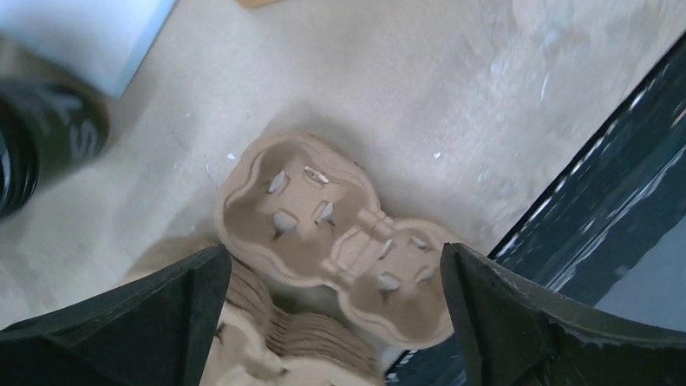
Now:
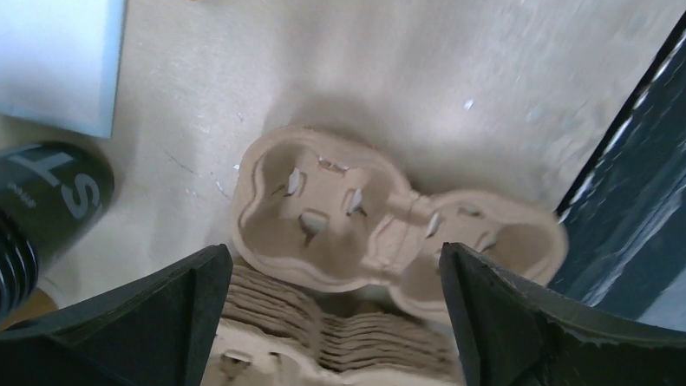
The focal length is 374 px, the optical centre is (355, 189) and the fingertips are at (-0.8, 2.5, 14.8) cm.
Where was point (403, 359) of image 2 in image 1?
[339, 356]
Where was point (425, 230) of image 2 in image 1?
[380, 250]
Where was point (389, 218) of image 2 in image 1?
[356, 229]
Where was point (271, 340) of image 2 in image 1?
[232, 310]
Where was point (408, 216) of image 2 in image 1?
[372, 232]
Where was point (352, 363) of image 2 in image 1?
[294, 351]
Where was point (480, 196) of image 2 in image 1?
[433, 227]
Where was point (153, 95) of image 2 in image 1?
[176, 73]
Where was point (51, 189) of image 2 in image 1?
[62, 126]
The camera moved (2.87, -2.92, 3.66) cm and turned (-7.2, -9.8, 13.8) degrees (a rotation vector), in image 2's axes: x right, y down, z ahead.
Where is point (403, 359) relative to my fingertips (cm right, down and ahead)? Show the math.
Same point in image 1: (339, 356)
Lens distortion: small
Corrected for the turn = (339, 356) rotated by (7.2, 9.8, -13.8) degrees = (436, 296)
Disparity in y = 296 − 359 = -63 px
Pixels from centre = 296 − 189 = 107 px
Depth = (focal length × move down − pixels from centre × move ahead) ÷ disparity = (374 × (-2.92) − 107 × 3.66) ÷ (-63) = (-1092.08 − 391.62) ÷ (-63) = -1483.7 ÷ (-63) = 23.6 cm
Right of the camera = (x − centre x) × depth ÷ focal length = (403 − 355) × 23.6 ÷ 374 = 3.0 cm
Down from the camera = (y − centre y) × depth ÷ focal length = (359 − 189) × 23.6 ÷ 374 = 10.7 cm
Offset = (right, down, depth) − fingertips = (3.0, 10.7, 23.6) − (-0.8, 2.5, 14.8) = (3.8, 8.2, 8.8) cm
Between the fingers? no
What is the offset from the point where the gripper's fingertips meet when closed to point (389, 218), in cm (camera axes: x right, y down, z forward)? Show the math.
Same point in image 1: (356, 229)
Lens distortion: small
Corrected for the turn = (356, 229) rotated by (7.2, 9.8, -13.8) degrees = (424, 173)
Disparity in y = 173 − 218 = -45 px
Pixels from centre = 173 − 189 = -16 px
Depth = (focal length × move down − pixels from centre × move ahead) ÷ disparity = (374 × (-2.92) − (-16) × 3.66) ÷ (-45) = (-1092.08 − (-58.56)) ÷ (-45) = -1033.52 ÷ (-45) = 23.0 cm
Right of the camera = (x − centre x) × depth ÷ focal length = (389 − 355) × 23.0 ÷ 374 = 2.1 cm
Down from the camera = (y − centre y) × depth ÷ focal length = (218 − 189) × 23.0 ÷ 374 = 1.8 cm
Offset = (right, down, depth) − fingertips = (2.1, 1.8, 23.0) − (-0.8, 2.5, 14.8) = (2.9, -0.7, 8.2) cm
Between the fingers? no
